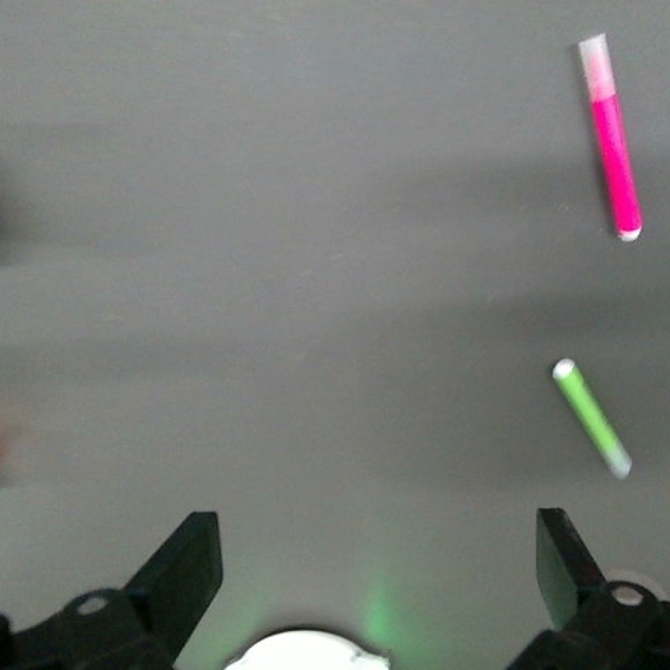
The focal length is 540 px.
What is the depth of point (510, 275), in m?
0.399
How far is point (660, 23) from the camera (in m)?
0.322
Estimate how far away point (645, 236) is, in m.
0.386
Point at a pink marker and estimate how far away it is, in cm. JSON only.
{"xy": [595, 52], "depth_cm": 32.7}
